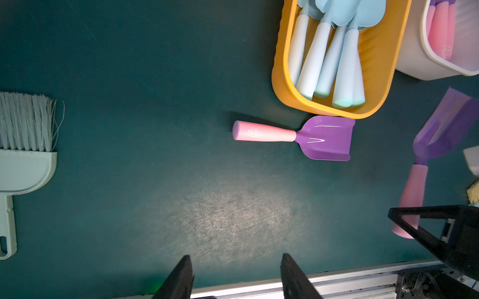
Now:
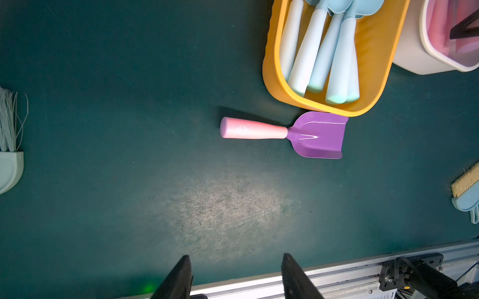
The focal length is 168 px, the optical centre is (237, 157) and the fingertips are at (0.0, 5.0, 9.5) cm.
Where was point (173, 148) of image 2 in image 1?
[188, 150]
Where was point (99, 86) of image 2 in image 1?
[125, 93]
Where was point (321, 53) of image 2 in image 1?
[327, 62]
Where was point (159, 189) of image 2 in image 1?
[174, 189]
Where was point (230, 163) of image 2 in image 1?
[241, 164]
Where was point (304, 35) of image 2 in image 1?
[310, 46]
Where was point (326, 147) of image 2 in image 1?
[334, 150]
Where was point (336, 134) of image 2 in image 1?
[344, 138]
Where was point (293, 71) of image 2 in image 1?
[300, 79]
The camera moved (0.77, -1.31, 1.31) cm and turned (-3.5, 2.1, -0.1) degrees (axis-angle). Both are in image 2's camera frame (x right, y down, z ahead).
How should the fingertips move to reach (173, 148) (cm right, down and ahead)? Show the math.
In image 1: (188, 150)
Lens distortion: small
Corrected for the turn = (188, 150) rotated by (3.5, -2.1, 0.1) degrees = (181, 139)
Disparity in y = 139 - 148 = -9 px, too small to triangulate
Estimated depth ~ 23.4 cm
Right of the camera = (x - centre x) * depth / focal length = (173 - 237) * 23.4 / 168 = -8.9 cm
Down from the camera = (y - centre y) * depth / focal length = (148 - 157) * 23.4 / 168 = -1.3 cm
Offset = (right, down, depth) - fingertips = (-8.9, -1.3, 23.4) - (0.0, 5.0, 9.5) = (-8.9, -6.3, 13.9) cm
Would the fingertips close on that exact spot? no
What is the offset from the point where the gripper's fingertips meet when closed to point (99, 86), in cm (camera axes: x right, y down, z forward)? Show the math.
In image 1: (125, 93)
Lens distortion: small
Corrected for the turn = (125, 93) rotated by (3.5, -2.1, 0.1) degrees = (113, 79)
Disparity in x = 113 - 99 = 14 px
Pixels from centre = 113 - 237 = -124 px
Depth = (focal length * move right - pixels from centre * move ahead) / disparity = (168 * 0.77 - (-124) * 1.31) / 14 = (129.36 - (-162.44)) / 14 = 291.8 / 14 = 20.8 cm
Right of the camera ~ -17.1 cm
Down from the camera ~ -8.3 cm
Offset = (right, down, depth) - fingertips = (-17.1, -8.3, 20.8) - (0.0, 5.0, 9.5) = (-17.1, -13.3, 11.3) cm
Would the fingertips close on that exact spot? no
